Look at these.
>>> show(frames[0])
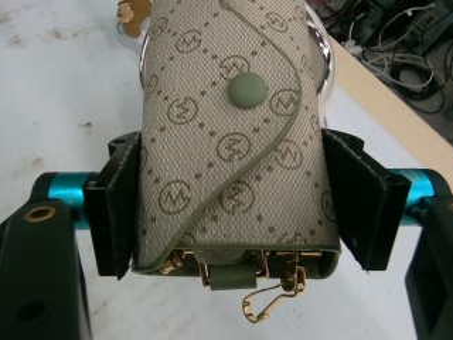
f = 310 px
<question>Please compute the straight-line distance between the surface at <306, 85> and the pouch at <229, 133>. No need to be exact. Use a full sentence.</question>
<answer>Measured in 3D, the distance from the surface at <306, 85> to the pouch at <229, 133> is 3 cm.</answer>
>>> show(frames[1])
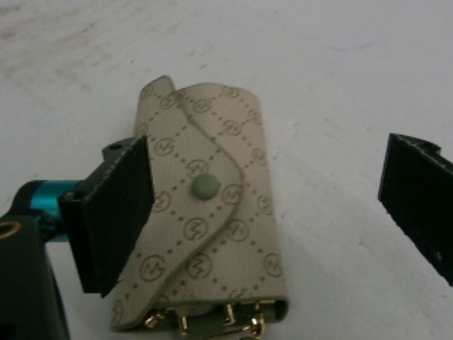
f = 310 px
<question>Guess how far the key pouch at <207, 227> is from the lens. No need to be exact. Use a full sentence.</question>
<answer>The key pouch at <207, 227> has a depth from the camera of 11 cm.</answer>
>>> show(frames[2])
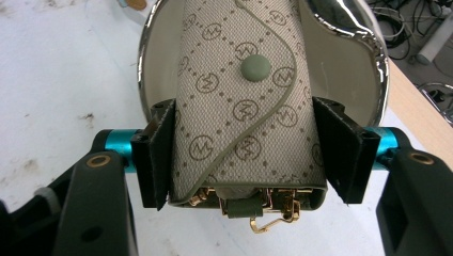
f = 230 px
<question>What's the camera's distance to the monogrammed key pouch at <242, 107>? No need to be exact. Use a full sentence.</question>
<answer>The distance between the camera and the monogrammed key pouch at <242, 107> comes out to 9 cm.</answer>
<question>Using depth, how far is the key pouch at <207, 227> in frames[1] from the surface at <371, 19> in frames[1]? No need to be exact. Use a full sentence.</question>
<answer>The real-world distance between the key pouch at <207, 227> in frames[1] and the surface at <371, 19> in frames[1] is approximately 23 cm.</answer>
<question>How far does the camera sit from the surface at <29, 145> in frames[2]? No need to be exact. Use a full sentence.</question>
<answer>The depth of the surface at <29, 145> in frames[2] is 17 cm.</answer>
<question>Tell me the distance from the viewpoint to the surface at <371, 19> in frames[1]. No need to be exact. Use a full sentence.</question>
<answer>The distance from the camera to the surface at <371, 19> in frames[1] is 24 cm.</answer>
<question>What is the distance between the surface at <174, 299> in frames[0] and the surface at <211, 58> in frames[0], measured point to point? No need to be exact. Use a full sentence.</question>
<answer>As the crow flies, the surface at <174, 299> in frames[0] to the surface at <211, 58> in frames[0] is 17 cm.</answer>
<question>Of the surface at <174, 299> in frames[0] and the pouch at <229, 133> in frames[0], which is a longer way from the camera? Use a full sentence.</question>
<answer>Between the surface at <174, 299> in frames[0] and the pouch at <229, 133> in frames[0], the one lying at greater depth is the surface at <174, 299> in frames[0].</answer>
